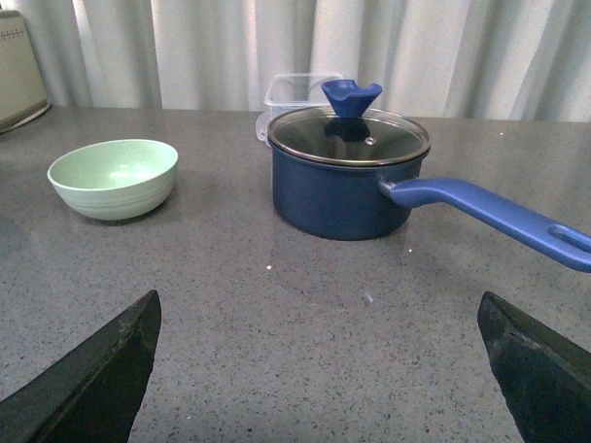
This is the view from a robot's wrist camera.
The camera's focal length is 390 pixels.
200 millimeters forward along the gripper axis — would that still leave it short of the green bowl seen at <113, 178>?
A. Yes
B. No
A
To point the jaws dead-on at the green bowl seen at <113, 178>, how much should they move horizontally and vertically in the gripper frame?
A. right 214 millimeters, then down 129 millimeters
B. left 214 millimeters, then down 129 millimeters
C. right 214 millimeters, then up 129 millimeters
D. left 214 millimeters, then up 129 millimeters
B
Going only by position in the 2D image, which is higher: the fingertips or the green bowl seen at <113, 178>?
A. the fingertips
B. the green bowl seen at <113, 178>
B
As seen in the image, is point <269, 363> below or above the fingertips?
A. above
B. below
B
